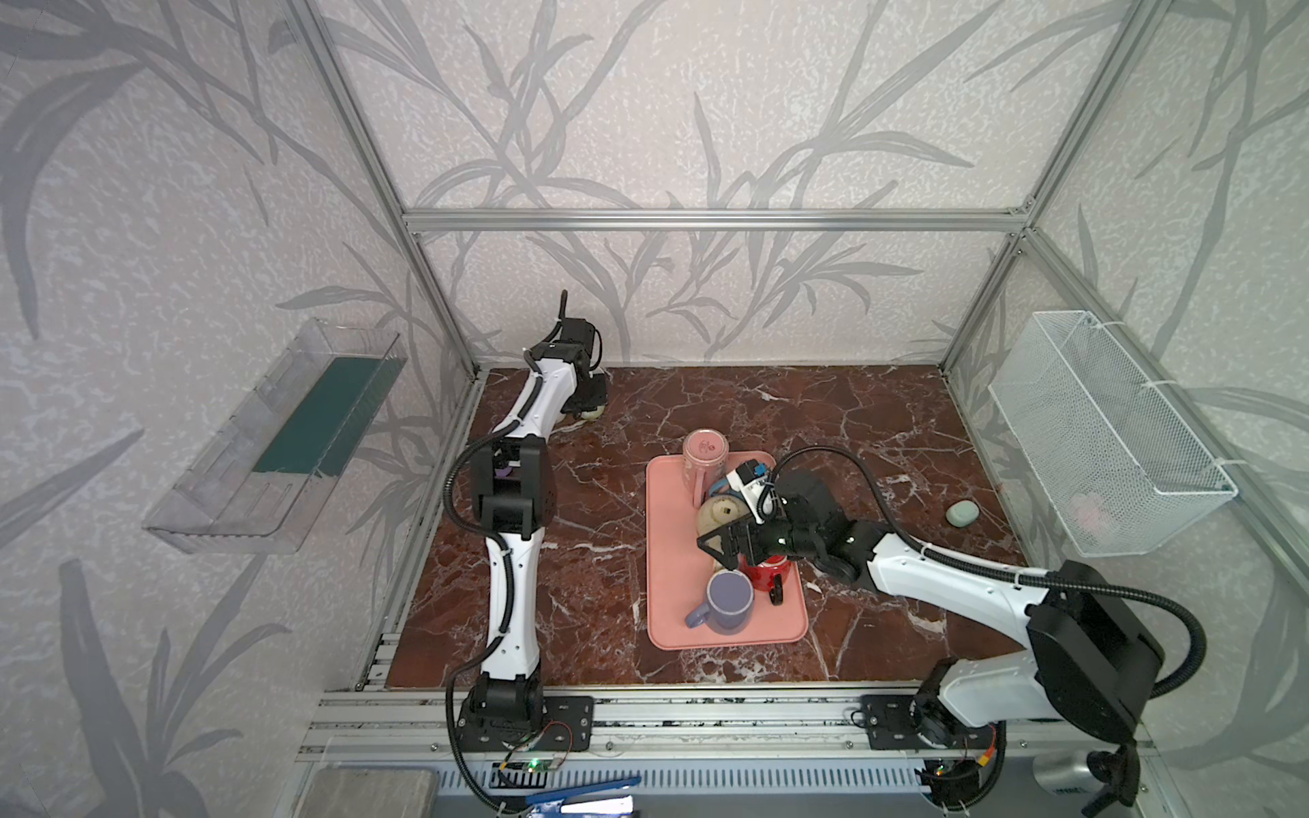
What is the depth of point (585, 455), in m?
1.080
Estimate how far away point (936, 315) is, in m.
1.181
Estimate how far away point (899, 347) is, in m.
1.261
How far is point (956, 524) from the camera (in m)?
0.965
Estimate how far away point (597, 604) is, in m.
0.874
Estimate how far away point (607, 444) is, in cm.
109.7
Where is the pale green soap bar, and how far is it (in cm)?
(960, 514), 95.9 cm
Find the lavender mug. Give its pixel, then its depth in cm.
(727, 607), 77.8 cm
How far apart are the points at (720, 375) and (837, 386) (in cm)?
28.1
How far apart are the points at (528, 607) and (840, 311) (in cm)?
91.1
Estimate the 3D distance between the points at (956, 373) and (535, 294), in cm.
104.1
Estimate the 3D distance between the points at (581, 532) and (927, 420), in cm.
79.7
